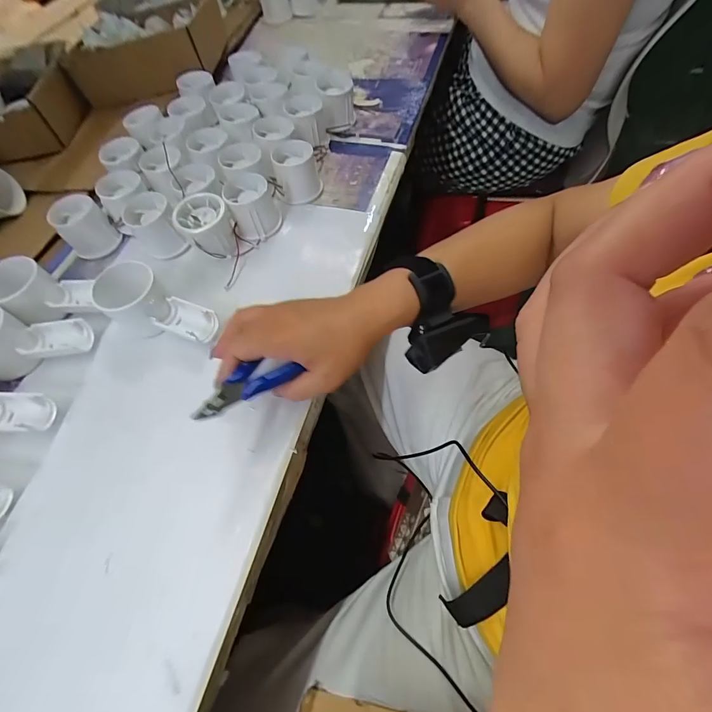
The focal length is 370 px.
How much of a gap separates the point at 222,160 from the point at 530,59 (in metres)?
0.504

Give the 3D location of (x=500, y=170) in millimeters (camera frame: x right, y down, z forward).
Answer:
(287, -369, 739)

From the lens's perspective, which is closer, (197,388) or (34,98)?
(197,388)

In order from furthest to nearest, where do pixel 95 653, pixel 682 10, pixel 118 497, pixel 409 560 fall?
pixel 682 10 > pixel 409 560 > pixel 118 497 > pixel 95 653

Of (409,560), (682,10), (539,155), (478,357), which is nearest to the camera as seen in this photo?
(409,560)

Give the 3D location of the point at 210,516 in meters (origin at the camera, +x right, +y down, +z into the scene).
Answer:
(-0.117, 0.130, 0.301)

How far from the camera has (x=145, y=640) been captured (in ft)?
0.858

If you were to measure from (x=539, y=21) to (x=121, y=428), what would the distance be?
0.916 metres

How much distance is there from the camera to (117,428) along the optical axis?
0.349 meters

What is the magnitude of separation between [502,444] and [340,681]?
296mm

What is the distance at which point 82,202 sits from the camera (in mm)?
426

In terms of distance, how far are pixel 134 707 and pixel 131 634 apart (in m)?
0.041

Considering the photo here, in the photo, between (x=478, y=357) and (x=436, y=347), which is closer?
(x=436, y=347)

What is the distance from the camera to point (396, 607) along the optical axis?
0.402m

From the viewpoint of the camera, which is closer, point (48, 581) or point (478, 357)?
point (48, 581)

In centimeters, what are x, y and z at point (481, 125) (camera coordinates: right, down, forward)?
(23.8, -43.5, 70.3)

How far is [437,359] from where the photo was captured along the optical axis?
316mm

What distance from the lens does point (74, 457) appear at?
13.10 inches

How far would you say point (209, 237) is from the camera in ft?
1.317

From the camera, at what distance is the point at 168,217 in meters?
0.407

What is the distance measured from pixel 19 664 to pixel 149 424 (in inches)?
7.09

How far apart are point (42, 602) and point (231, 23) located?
98.0 centimetres

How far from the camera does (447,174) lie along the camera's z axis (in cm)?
78.7
